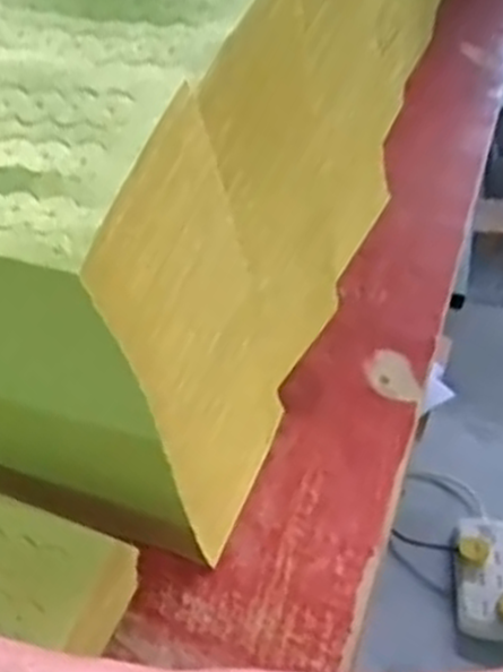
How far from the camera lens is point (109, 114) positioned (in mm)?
389

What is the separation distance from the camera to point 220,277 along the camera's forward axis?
0.470m

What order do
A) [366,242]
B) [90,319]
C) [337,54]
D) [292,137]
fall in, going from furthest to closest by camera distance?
[366,242] > [337,54] > [292,137] > [90,319]

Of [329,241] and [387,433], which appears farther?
[329,241]

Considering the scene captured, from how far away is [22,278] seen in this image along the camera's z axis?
1.158 feet

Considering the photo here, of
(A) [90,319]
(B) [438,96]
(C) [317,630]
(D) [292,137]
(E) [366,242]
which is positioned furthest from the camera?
(B) [438,96]

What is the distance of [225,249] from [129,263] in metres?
0.108

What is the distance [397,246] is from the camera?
680 millimetres

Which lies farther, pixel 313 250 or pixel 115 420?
pixel 313 250

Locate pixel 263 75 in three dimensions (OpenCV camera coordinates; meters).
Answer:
(0.004, -0.129, 0.468)

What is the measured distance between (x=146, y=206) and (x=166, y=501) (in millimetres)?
162

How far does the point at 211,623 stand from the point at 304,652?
5.1 centimetres

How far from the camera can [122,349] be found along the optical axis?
373mm

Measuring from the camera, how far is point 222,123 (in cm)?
43.7

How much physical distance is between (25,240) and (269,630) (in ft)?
0.822

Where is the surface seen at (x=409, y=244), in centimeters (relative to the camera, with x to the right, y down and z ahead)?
(11.1, -6.4, 68.2)

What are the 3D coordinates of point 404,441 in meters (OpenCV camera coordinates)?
(0.091, 0.066, 0.564)

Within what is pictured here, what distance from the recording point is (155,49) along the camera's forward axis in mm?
434

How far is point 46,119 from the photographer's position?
0.394 metres

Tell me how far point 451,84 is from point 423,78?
0.077 feet

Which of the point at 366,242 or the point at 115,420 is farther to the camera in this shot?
the point at 366,242

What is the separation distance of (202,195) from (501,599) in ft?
3.755

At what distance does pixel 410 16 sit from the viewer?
79.2cm
